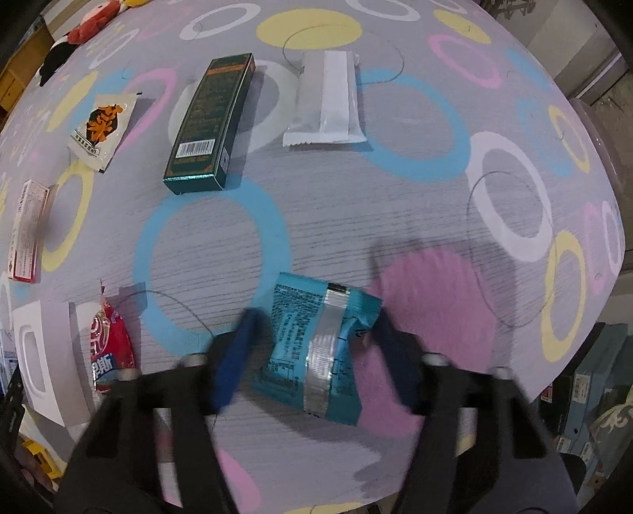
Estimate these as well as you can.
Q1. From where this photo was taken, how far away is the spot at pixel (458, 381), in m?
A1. 0.06 meters.

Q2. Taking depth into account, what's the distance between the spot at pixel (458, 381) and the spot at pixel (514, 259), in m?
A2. 0.12 meters.

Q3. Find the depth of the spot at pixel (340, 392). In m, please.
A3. 0.09 meters.

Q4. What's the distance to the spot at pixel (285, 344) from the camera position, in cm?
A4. 9 centimeters.

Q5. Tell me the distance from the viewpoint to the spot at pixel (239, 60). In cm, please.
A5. 13 centimeters.

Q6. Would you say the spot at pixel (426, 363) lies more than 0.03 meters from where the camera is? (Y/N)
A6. Y.

